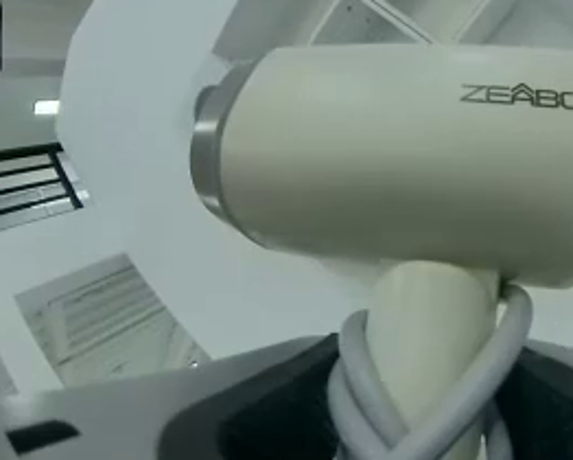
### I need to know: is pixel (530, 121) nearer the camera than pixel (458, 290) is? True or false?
True

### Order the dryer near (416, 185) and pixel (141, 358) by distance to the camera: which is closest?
The dryer near (416, 185)

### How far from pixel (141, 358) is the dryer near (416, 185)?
440.3 centimetres

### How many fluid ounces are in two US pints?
There are 32 US fluid ounces in two US pints.

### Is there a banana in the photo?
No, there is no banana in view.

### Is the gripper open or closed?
It's hard to tell from this view

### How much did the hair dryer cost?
I can't tell its price from the photo.

